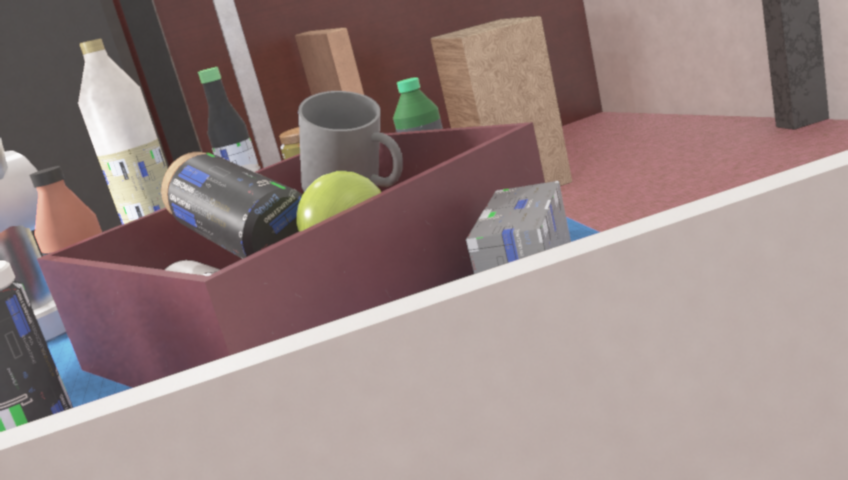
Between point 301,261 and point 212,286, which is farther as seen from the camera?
point 301,261

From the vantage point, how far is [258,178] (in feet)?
2.457

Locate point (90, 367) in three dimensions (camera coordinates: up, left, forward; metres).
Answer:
(-0.123, 0.322, 0.789)

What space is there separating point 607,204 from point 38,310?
7.468ft

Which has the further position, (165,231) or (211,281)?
(165,231)

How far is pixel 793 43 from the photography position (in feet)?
10.327

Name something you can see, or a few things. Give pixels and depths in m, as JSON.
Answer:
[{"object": "jar", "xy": [230, 203], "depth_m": 0.729}]

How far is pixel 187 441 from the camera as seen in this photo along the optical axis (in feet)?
1.234

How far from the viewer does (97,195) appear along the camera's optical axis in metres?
2.323

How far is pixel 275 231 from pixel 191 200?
0.316 ft

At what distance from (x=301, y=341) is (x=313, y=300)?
247 millimetres

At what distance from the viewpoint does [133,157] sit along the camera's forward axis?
3.855 ft

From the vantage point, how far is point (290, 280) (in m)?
0.618

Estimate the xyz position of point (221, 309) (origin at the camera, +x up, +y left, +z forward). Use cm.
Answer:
(-4.9, 14.3, 57.6)

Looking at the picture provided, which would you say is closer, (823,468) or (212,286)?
(823,468)

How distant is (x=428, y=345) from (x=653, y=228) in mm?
131

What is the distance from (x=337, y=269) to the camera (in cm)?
65.1

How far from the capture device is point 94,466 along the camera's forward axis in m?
0.367
